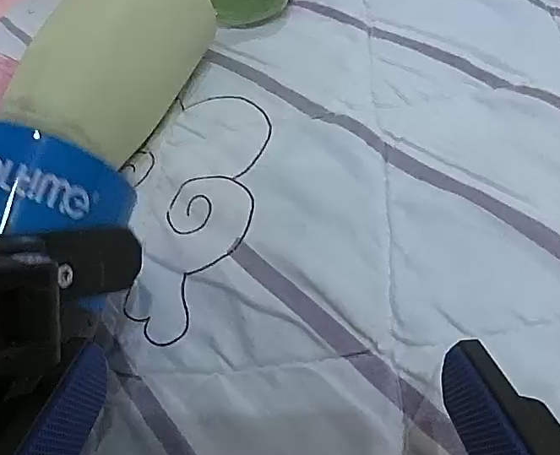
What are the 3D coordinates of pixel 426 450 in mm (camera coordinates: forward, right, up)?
(130, 40, -61)

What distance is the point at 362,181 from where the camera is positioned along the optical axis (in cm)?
19.3

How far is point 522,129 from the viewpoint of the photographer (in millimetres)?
185

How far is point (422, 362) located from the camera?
0.15m

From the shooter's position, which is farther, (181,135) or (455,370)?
(181,135)

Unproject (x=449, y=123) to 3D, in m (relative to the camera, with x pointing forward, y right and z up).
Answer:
(0.198, 0.068, 0.041)

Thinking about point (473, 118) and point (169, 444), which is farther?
point (473, 118)

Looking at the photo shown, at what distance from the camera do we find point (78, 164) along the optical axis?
0.453ft

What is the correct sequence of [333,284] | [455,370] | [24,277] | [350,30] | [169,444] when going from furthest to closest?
[350,30], [333,284], [169,444], [455,370], [24,277]

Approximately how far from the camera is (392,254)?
6.72 inches

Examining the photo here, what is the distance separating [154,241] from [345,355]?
91 millimetres

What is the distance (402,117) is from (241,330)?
10.7 cm

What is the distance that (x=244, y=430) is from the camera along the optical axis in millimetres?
148

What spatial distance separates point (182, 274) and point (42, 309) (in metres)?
0.10

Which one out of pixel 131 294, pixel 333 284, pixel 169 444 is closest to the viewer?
pixel 169 444

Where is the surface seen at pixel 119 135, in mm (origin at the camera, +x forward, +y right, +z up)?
(212, -68, 39)

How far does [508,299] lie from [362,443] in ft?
0.20

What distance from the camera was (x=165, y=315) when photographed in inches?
7.11

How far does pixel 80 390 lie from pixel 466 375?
8.1 cm

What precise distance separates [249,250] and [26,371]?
4.37 inches

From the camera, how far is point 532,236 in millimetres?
158

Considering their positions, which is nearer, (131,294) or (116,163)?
(131,294)

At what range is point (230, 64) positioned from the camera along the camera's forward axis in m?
0.26
